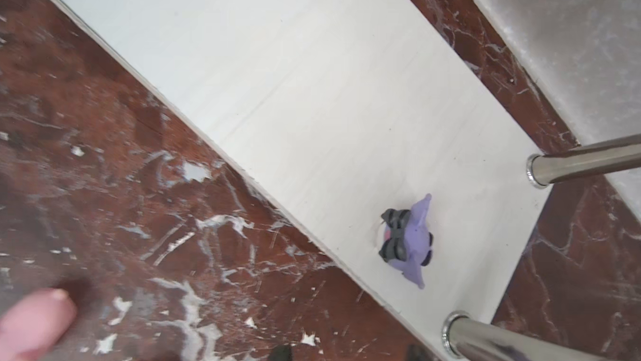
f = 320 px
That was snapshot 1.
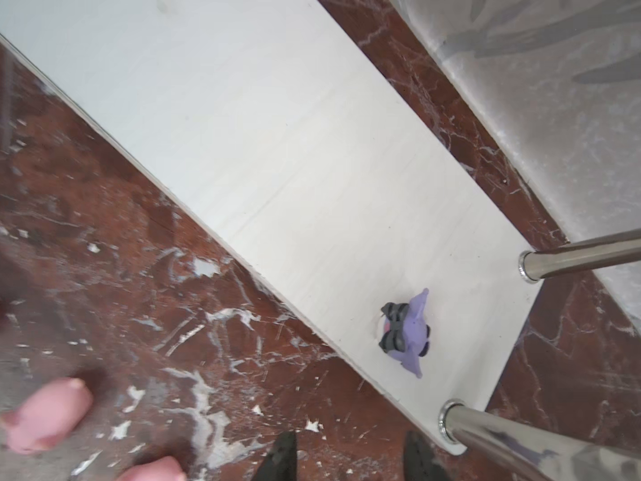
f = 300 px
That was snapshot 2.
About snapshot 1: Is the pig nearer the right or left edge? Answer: Left
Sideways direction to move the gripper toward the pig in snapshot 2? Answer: Left
